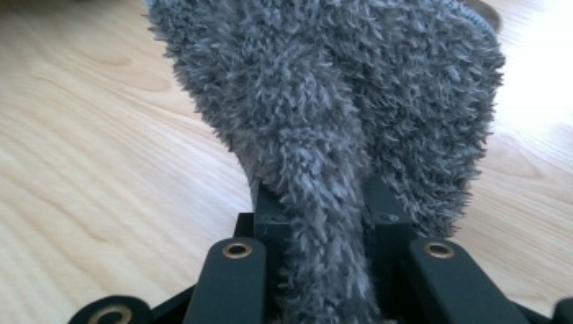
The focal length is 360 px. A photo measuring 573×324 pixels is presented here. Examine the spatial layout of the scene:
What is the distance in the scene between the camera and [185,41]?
89 millimetres

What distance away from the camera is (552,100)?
0.687 feet

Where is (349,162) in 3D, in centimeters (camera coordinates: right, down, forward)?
(1.4, 0.0, 8.2)

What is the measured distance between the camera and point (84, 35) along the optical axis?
26.9 cm

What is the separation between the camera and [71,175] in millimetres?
202

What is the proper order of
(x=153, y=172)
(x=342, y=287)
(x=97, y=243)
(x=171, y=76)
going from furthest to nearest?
(x=171, y=76) > (x=153, y=172) > (x=97, y=243) > (x=342, y=287)

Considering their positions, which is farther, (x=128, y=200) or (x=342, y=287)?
(x=128, y=200)

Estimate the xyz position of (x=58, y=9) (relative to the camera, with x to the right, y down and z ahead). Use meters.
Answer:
(-0.184, -0.123, 0.289)

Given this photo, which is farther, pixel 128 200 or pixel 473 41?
pixel 128 200

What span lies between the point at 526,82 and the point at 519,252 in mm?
113

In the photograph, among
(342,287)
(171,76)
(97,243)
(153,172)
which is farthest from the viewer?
(171,76)

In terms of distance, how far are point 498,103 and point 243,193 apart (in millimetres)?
159

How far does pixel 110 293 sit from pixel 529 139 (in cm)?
23.2

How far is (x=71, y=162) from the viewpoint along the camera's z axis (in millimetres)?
207

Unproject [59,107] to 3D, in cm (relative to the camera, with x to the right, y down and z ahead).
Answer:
(-14.7, -3.6, 23.1)

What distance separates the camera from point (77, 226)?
0.606 ft

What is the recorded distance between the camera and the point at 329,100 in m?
0.09

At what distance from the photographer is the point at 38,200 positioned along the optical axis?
195mm

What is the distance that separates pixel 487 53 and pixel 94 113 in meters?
0.22

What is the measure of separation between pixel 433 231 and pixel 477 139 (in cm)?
3.2

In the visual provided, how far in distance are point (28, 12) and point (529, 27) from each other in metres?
0.38

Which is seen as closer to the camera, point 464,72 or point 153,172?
point 464,72

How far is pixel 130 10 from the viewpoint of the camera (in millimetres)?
282
